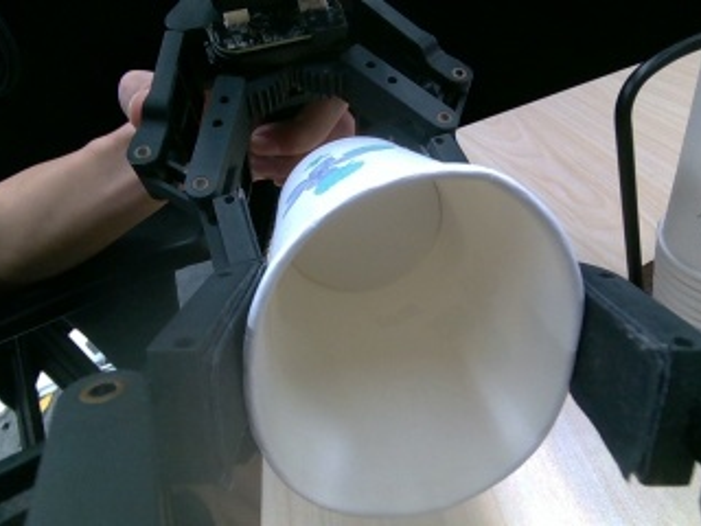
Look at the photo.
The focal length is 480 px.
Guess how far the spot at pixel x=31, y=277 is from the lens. Maybe 37.2 cm.
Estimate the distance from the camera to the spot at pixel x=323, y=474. Somewhere near 8.7 cm.
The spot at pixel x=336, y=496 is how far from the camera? Estimated at 8.5 cm.
